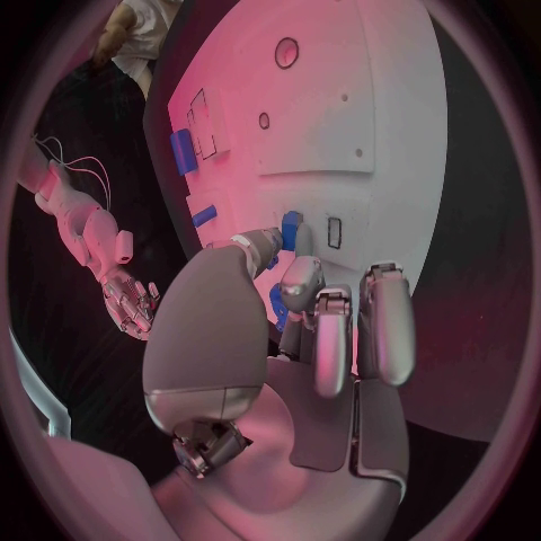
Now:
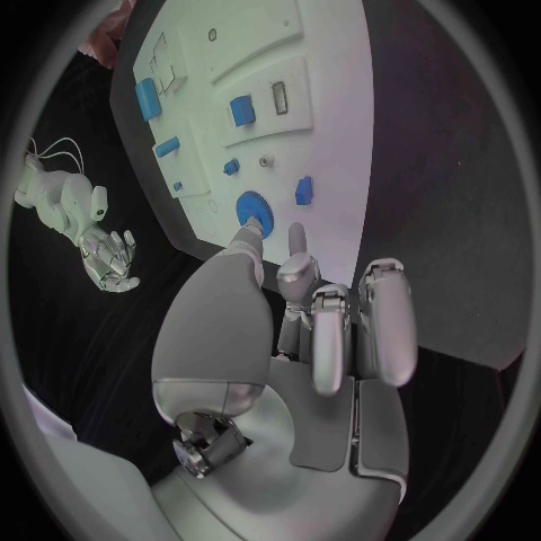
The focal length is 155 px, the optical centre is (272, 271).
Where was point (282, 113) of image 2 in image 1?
[333, 247]
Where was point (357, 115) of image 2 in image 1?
[404, 270]
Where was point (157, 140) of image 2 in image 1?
[192, 195]
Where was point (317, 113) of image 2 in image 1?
[367, 256]
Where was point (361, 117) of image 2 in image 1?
[407, 272]
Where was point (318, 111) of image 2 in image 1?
[369, 254]
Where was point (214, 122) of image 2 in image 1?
[258, 215]
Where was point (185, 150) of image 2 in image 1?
[222, 222]
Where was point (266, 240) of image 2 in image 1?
hidden
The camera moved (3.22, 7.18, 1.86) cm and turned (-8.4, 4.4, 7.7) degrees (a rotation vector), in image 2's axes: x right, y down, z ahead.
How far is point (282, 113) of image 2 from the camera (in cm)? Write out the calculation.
Match in image 1: (333, 247)
Lens distortion: small
With the camera's turn undone = (333, 247) rotated by (8.4, -4.4, -7.7) degrees = (316, 217)
Shift in y = 217 - 113 = 104 px
Pixels from centre = 217 - 271 = -54 px
Depth = (focal length × move down - pixels from centre × move ahead) / shift = (155 × 7.18 - (-54) × 1.86) / 104 = (1112.9 - (-100.44)) / 104 = 1213.34 / 104 = 11.7 cm
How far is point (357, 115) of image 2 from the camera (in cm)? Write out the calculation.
Match in image 1: (404, 270)
Lens distortion: too large to triangulate
Depth by eye ≈ 9.0 cm
